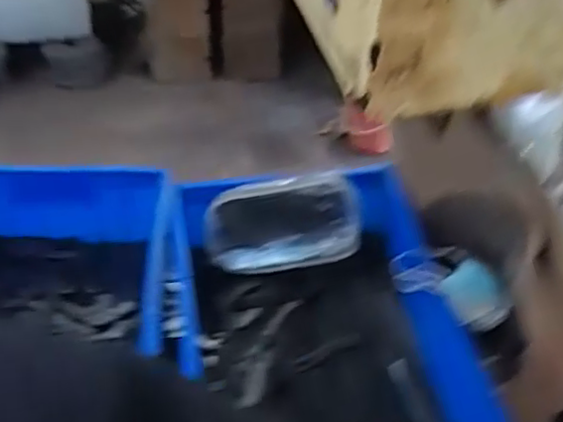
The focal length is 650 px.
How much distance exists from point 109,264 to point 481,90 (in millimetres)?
571

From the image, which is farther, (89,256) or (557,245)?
(89,256)

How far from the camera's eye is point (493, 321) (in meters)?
0.682

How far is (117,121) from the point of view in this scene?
2.123 meters

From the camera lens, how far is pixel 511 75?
500 millimetres

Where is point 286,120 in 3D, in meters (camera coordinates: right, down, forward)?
(0.016, -0.303, 2.155)

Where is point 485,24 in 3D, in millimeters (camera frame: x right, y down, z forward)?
(146, -134, 456)

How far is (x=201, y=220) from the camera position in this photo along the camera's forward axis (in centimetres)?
83.8

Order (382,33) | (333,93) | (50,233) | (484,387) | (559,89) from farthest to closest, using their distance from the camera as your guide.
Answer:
1. (333,93)
2. (50,233)
3. (484,387)
4. (559,89)
5. (382,33)

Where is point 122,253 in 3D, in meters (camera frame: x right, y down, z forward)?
(-0.217, 0.058, 0.893)

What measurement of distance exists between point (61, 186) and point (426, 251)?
1.561 ft

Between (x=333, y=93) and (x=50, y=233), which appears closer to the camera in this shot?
(x=50, y=233)

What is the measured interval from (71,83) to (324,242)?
1628mm

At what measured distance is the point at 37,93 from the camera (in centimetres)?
214.2

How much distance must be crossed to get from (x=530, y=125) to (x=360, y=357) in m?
0.343

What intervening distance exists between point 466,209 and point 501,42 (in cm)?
26.1

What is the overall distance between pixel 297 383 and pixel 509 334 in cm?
25.2

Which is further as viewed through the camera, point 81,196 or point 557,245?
point 81,196

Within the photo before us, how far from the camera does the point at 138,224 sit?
3.010 feet

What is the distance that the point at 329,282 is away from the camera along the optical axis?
2.684ft

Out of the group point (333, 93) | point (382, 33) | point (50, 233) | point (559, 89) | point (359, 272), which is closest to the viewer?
point (382, 33)

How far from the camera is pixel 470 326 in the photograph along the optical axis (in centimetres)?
68.9

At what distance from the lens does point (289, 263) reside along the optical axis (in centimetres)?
84.0
